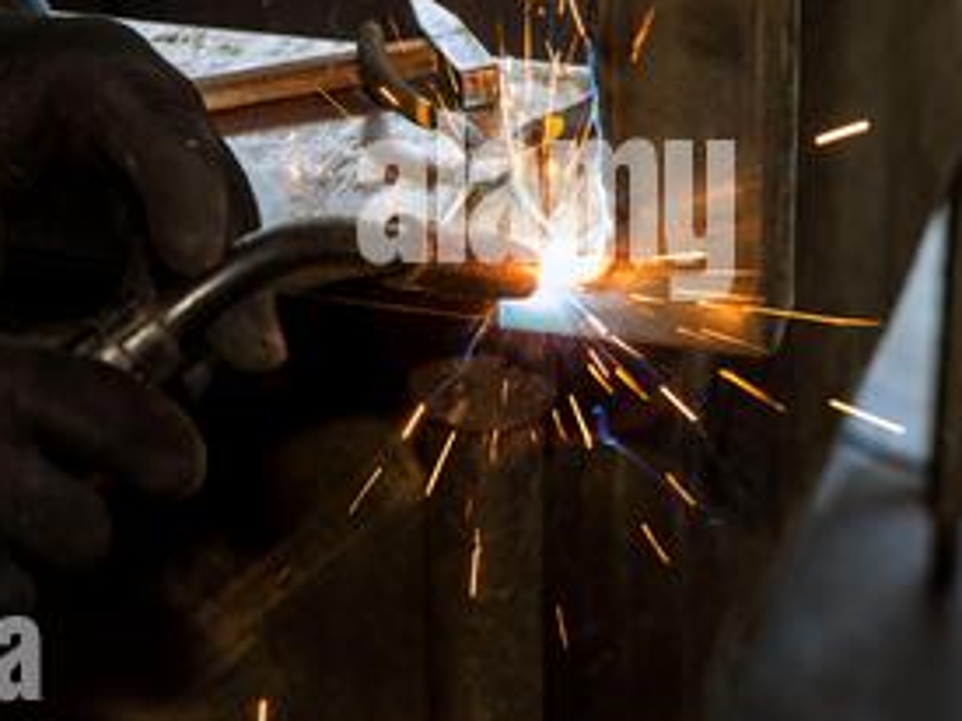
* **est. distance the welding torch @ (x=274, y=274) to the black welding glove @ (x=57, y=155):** 0.15 metres.
